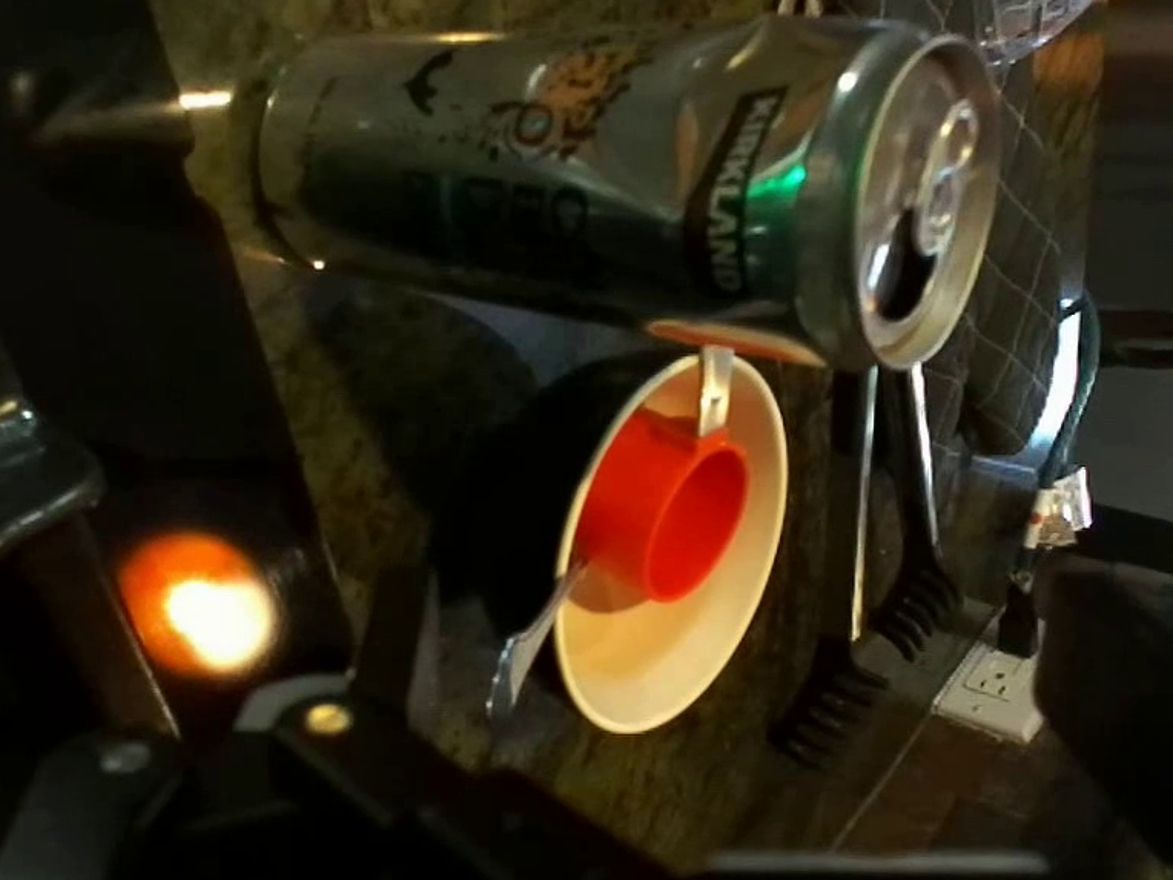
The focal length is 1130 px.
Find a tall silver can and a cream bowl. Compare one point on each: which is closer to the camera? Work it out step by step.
Tall silver can: pixel (608, 177), depth ≈ 19.5 cm
Cream bowl: pixel (662, 687), depth ≈ 34.0 cm
Compare the depths: 19.5 < 34.0
Answer: tall silver can
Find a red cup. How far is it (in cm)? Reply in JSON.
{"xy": [676, 522], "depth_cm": 33.6}
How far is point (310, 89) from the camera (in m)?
0.252
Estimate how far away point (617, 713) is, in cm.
32.3
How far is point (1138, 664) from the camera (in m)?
0.134
